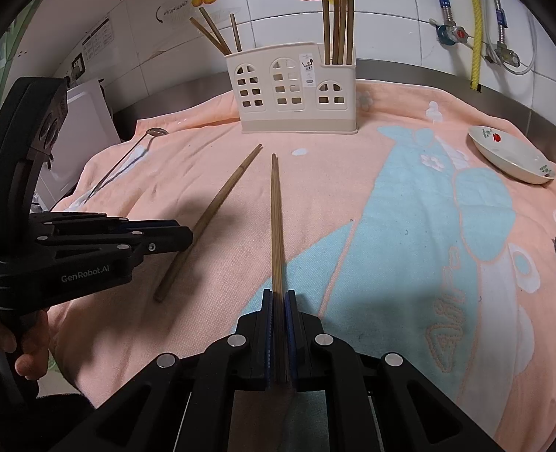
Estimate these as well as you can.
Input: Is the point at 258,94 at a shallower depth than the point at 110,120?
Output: yes
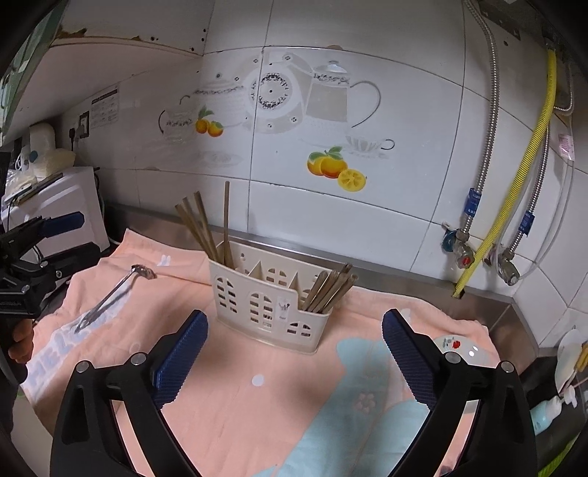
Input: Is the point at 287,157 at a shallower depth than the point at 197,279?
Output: yes
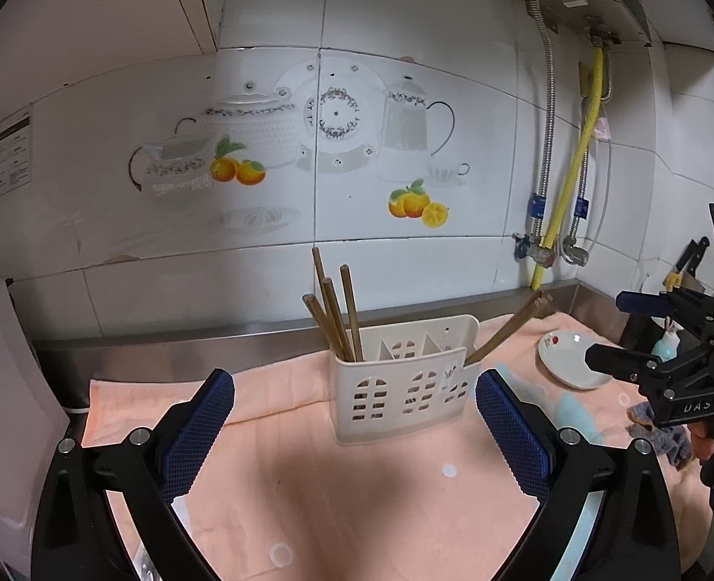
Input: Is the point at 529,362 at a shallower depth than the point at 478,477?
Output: no
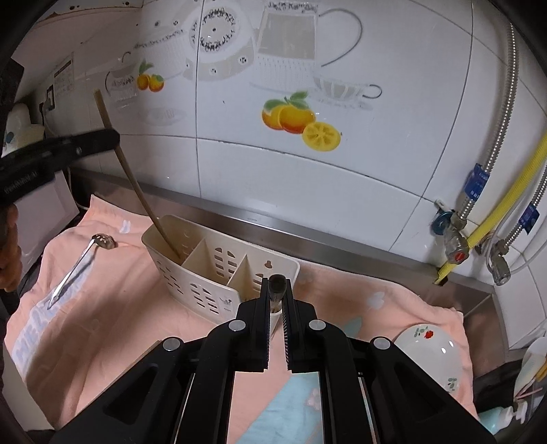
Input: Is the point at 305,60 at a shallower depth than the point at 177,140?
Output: yes
